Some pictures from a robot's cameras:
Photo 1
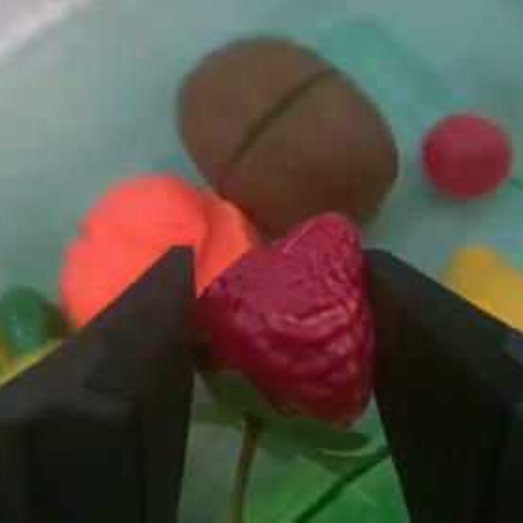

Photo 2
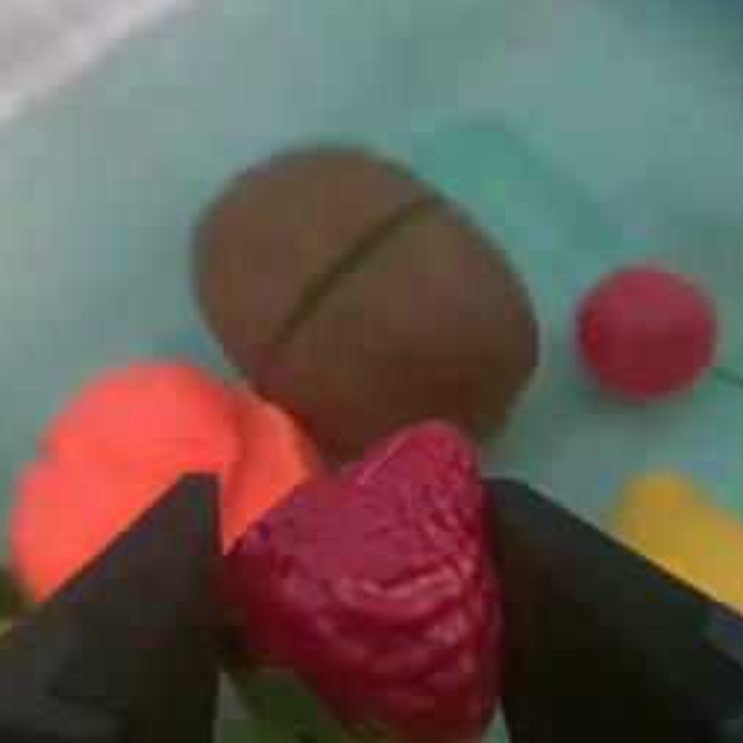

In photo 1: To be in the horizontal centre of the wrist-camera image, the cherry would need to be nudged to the left.
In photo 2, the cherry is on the right.
